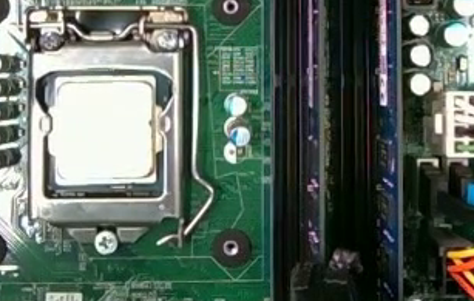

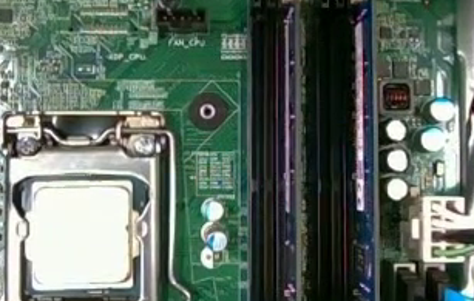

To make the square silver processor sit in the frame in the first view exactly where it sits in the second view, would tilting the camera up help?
yes
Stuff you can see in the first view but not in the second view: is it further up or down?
down
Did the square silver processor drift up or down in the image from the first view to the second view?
down
